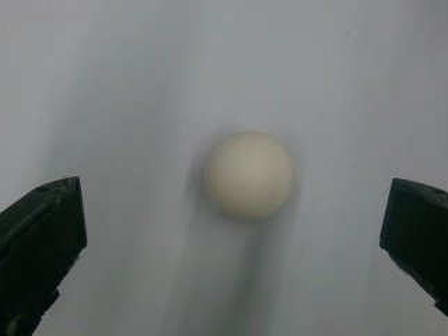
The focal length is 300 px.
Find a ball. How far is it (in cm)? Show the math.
Position in the image: (248, 174)
Edge pixels: (203, 176), (293, 176)
Span in pixels = 293 - 203 = 90 px
Real span: about 3.9 cm
Distance = focal length * real span / span in pixels = 300 * 3.9 / 90 = 13.0 cm
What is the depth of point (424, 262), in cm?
7.4
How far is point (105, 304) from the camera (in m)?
0.159
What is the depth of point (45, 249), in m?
0.067
